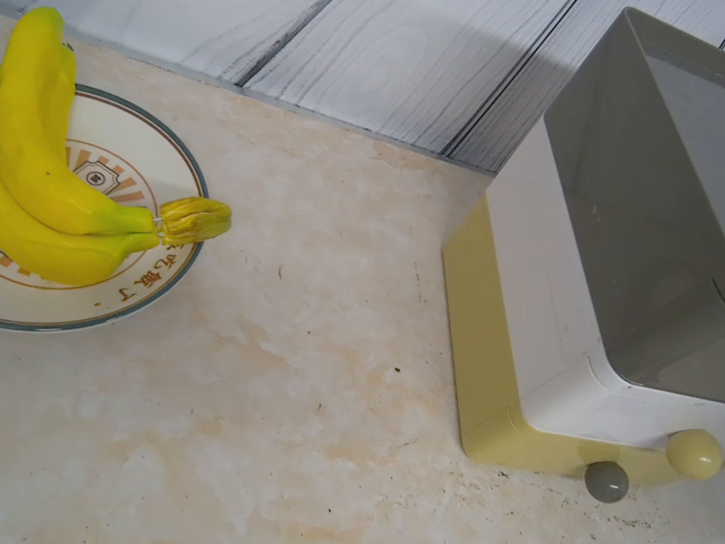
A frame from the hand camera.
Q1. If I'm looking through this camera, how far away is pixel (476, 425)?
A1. 348 mm.

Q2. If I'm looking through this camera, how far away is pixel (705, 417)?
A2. 278 mm.

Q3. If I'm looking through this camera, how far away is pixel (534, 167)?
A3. 347 mm.

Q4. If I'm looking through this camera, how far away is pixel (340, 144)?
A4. 485 mm.

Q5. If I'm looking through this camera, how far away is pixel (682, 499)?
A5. 416 mm.

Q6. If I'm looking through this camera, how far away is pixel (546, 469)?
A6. 354 mm.

